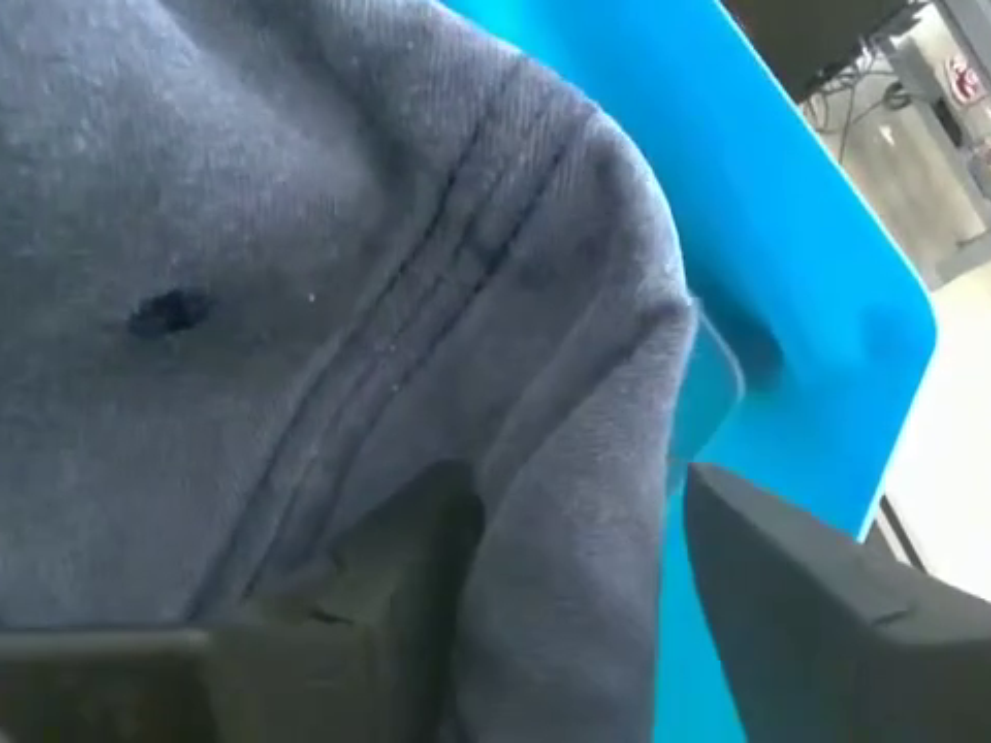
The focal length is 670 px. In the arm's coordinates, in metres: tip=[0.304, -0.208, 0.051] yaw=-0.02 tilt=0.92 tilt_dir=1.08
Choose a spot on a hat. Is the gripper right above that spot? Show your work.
Hat: pixel (574, 415)
Spot straight below the gripper: (583, 489)
Offset right in the picture ≈ -0.011 m
Offset up in the picture ≈ 0.006 m
Picture right, in the arm's axes = (cos(yaw), sin(yaw)) = (cos(-0.02), sin(-0.02)) = (1.000, -0.020)
Picture up, in the arm's axes = (-sin(yaw), cos(yaw)) = (0.020, 1.000)
Move = offset right × picture right + offset up × picture up = -0.011 × (1.000, -0.020) + 0.006 × (0.020, 1.000) = (-0.011, 0.006) m
Goal = tip + move = (0.304, -0.208) + (-0.011, 0.006) = (0.293, -0.202) m
Distance to move = √((-0.011)² + 0.006²) = 0.013 m
Lined up (within 0.02 m)? 0.013 < 0.02, so yes
